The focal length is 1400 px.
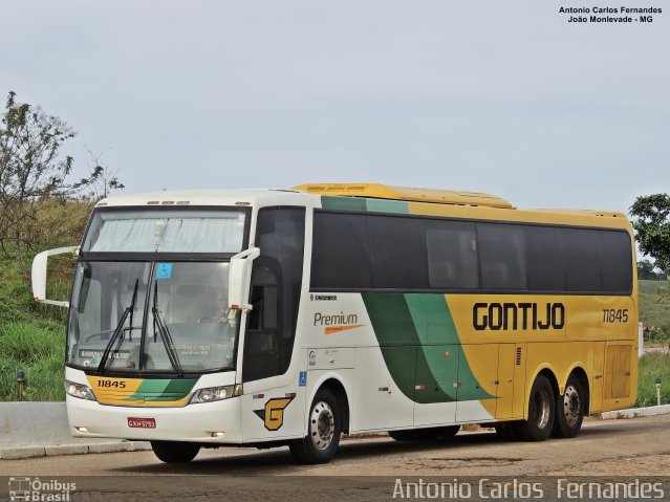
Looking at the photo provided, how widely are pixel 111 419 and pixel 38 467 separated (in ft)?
5.90

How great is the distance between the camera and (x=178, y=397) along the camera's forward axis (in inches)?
643

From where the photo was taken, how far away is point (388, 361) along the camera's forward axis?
1959 cm

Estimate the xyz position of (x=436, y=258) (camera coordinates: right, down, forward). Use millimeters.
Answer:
(1514, 109, 20828)

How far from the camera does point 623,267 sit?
25451 mm

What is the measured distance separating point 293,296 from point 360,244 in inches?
78.0

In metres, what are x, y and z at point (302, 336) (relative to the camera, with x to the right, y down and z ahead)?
(-0.41, 1.09, 17.69)

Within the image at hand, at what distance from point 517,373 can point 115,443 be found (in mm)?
6477

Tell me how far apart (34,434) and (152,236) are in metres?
4.53

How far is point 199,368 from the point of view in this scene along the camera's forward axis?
53.8ft

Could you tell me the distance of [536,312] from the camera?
75.3ft

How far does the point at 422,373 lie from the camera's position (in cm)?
2037

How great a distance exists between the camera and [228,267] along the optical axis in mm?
16688

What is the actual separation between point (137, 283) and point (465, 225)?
6.54m

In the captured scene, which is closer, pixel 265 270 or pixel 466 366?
pixel 265 270

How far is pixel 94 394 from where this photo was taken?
16.8 m

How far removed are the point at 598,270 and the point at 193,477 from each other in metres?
10.9

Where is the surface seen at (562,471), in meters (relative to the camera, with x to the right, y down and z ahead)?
(2.65, 2.56, 16.30)

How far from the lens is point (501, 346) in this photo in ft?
73.0

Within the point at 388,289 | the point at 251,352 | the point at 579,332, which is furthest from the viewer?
the point at 579,332

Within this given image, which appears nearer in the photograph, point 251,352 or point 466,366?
point 251,352

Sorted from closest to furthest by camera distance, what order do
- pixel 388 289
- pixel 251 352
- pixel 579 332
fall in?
pixel 251 352 → pixel 388 289 → pixel 579 332
